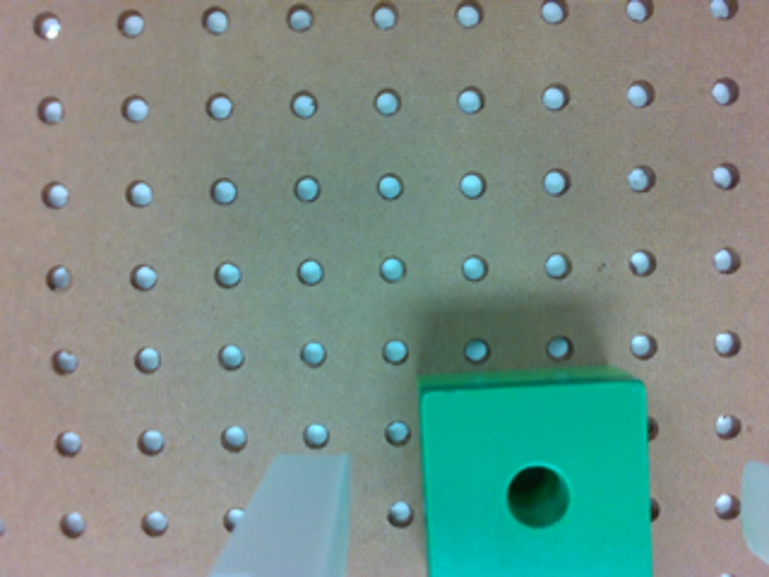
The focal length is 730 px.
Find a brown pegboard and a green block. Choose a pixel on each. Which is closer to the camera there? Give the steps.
Brown pegboard: at (342, 61), depth ≈ 22.2 cm
Green block: at (534, 455), depth ≈ 19.6 cm
Compare the depths: 19.6 < 22.2
Closer: green block
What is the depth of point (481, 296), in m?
0.225
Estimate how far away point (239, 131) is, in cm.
22.3
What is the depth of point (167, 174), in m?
0.224
